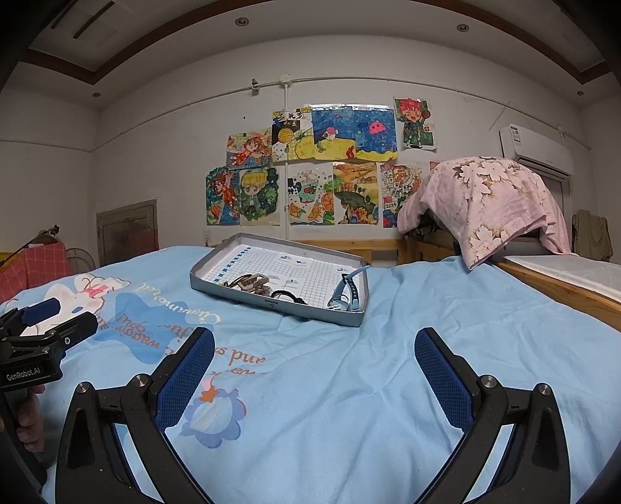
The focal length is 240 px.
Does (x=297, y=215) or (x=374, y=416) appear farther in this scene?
(x=297, y=215)

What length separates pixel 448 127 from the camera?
3.805 feet

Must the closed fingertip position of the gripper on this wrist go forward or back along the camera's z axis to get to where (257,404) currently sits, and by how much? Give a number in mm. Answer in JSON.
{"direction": "forward", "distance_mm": 54}

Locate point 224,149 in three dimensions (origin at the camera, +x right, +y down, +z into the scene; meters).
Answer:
(-0.566, -0.722, 1.346)

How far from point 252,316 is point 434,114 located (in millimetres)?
1549

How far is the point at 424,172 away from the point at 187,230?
1.57 metres

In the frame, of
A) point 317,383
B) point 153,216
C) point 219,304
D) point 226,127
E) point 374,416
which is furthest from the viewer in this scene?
point 153,216

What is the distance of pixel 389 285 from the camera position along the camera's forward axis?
1.752 ft

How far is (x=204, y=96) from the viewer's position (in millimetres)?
1290

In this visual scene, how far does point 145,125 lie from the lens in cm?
137.2

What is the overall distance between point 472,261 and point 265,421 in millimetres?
542

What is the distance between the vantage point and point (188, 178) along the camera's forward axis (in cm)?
140.6

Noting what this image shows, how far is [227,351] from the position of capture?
0.948 ft

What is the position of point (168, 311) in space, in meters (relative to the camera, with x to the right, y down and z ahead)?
(-0.250, 0.088, 0.354)

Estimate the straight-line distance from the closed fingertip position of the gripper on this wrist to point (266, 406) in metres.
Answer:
0.12

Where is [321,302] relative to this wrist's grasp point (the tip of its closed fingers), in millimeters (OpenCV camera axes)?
(18, 44, 332)

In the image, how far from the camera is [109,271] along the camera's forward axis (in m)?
0.44

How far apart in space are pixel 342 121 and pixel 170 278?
127.7 cm

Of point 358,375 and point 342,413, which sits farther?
point 358,375

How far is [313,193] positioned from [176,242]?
101.2 centimetres

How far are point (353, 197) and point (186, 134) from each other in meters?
1.25

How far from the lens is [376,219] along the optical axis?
4.335 ft

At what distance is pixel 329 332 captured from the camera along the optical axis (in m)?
0.37

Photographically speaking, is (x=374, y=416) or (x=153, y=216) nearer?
(x=374, y=416)

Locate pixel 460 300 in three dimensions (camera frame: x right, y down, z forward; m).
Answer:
(0.257, 0.068, 0.354)

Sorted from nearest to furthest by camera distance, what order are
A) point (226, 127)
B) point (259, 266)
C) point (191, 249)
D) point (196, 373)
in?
point (196, 373) < point (259, 266) < point (191, 249) < point (226, 127)

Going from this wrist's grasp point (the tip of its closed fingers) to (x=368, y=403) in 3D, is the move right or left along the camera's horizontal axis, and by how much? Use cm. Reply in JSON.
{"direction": "right", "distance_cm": 5.0}
